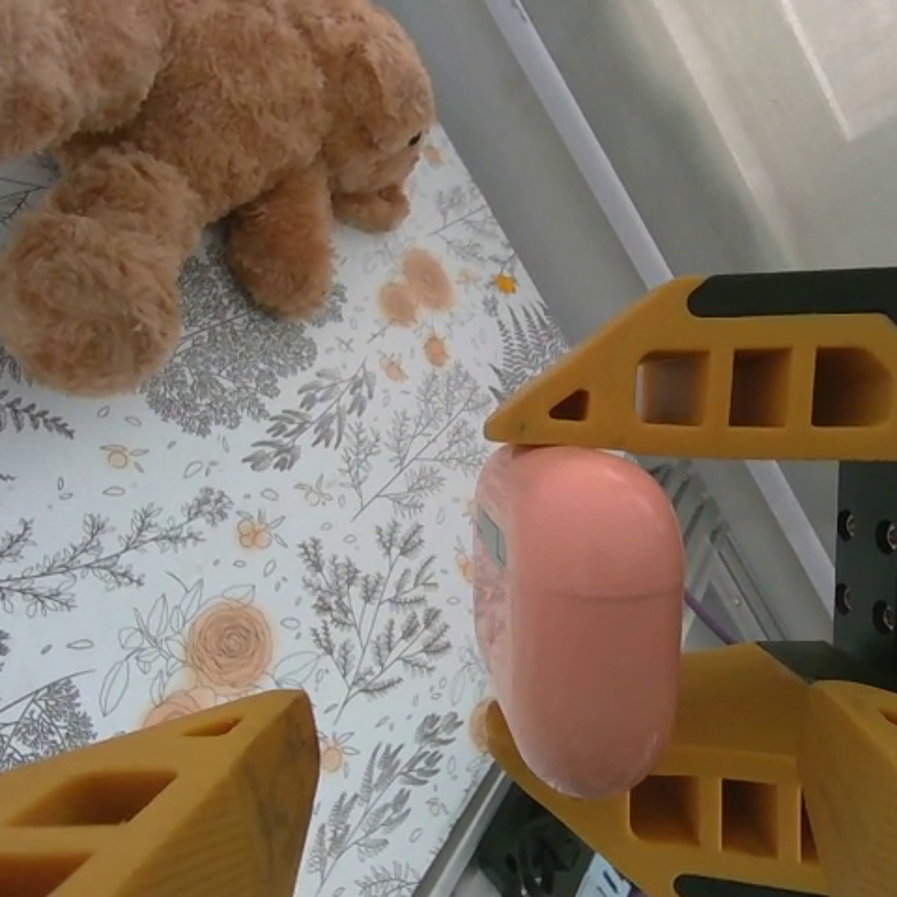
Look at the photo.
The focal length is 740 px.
**Question:** Which way should a virtual pan shift the view, left or right, so that the floral cloth at [236, 544] drifts toward the edge?
**Answer:** right

**Question:** Which way should the wrist camera pan, left or right, to push the floral cloth at [236, 544] out of the image soonest?
**Answer:** right

